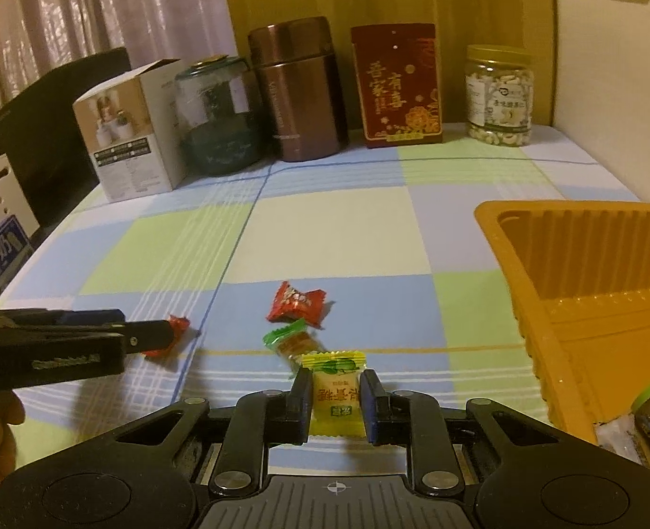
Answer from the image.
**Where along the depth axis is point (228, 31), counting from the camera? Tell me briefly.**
The z-distance from the camera to point (228, 31) is 111.4 centimetres.

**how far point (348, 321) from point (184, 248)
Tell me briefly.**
The segment joining point (348, 321) and point (184, 248) has a length of 20.3 centimetres.

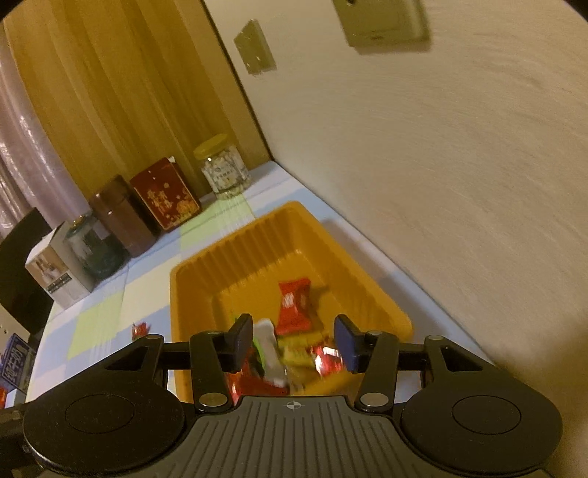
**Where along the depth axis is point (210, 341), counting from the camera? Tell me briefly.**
The z-distance from the camera to point (210, 341) is 8.6 centimetres.

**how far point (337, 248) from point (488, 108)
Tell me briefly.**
The segment joining point (337, 248) and point (488, 108) has a length of 20.5 centimetres.

